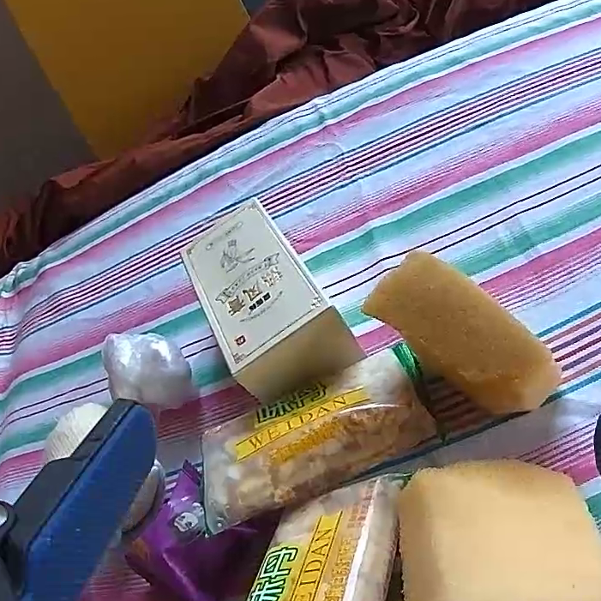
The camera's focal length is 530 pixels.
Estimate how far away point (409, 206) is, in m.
0.305
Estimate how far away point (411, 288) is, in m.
0.195
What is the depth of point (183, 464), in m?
0.222
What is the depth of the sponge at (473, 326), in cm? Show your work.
Physical size ≈ 3.3 cm
Edges: (436, 371), (496, 300)
Size in pixels = √((496 - 436)² + (371 - 300)²) = 93 px
Distance from the camera = focal length × physical size / size in pixels = 530 × 3.3 / 93 = 18.8 cm
